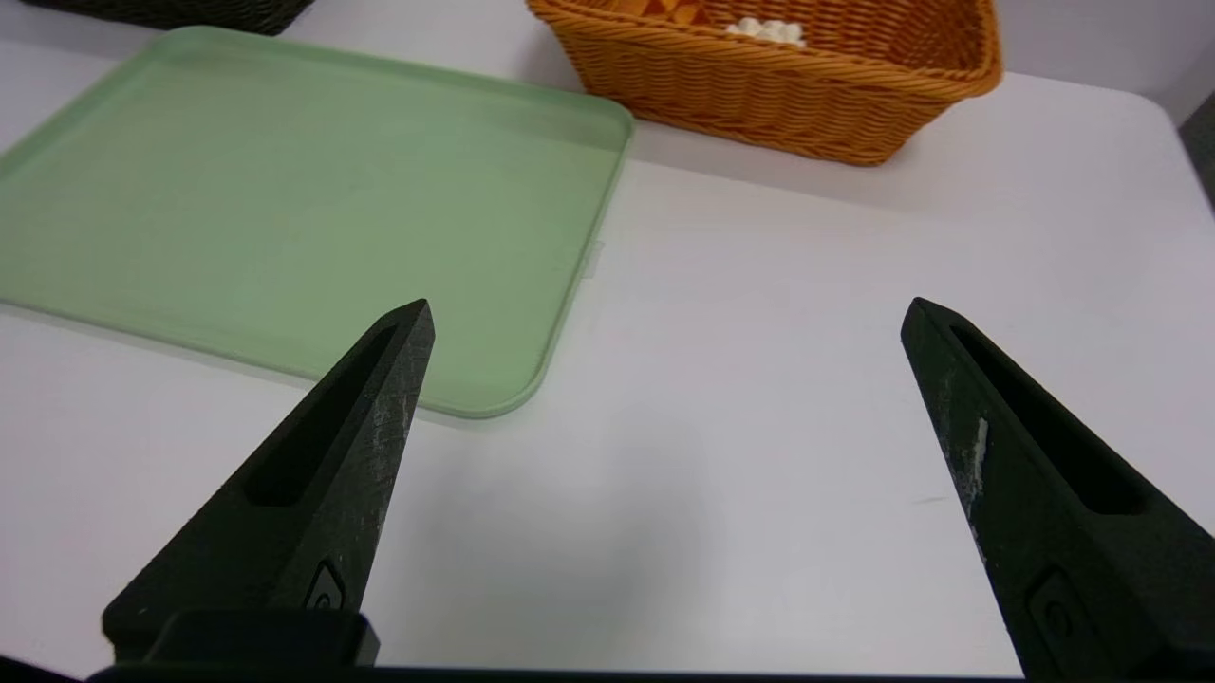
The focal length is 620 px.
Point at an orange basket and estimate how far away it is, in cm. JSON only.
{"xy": [832, 98], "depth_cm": 37.3}
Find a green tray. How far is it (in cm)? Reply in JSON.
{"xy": [280, 186], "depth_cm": 39.2}
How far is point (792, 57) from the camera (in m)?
0.350
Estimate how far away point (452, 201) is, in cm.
39.0
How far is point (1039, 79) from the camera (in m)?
0.499
